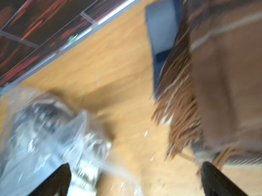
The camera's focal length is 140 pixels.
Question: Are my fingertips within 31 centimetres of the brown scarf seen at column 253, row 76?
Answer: yes

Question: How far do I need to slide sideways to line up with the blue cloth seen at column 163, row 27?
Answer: right by 6.1 centimetres

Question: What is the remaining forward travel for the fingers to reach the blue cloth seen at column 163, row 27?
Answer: approximately 23.2 centimetres

